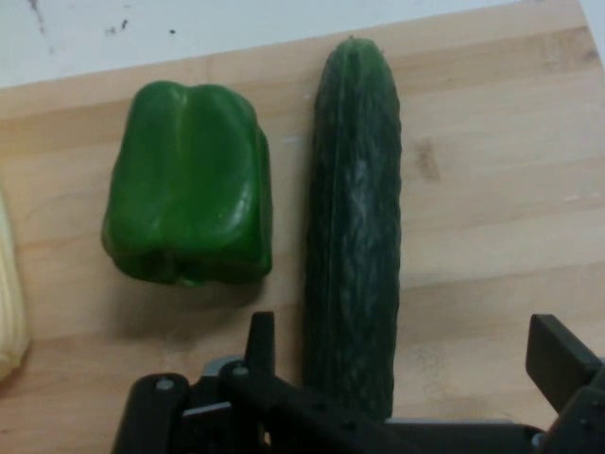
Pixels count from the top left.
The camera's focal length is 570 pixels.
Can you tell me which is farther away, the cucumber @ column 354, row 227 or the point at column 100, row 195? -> The point at column 100, row 195.
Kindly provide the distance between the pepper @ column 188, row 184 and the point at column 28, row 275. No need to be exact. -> 4 inches.
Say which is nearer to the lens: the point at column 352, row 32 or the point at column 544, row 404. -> The point at column 544, row 404.
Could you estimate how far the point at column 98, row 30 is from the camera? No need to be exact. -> 13 inches.
